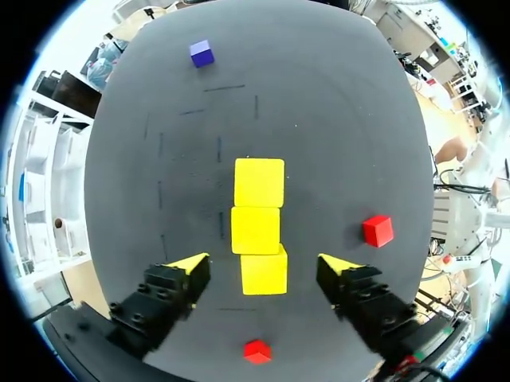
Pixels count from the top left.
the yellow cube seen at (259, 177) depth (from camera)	10.3 centimetres
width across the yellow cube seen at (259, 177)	3.0 centimetres
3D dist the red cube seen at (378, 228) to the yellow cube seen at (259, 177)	15.9 centimetres
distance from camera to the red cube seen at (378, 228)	16.2 centimetres
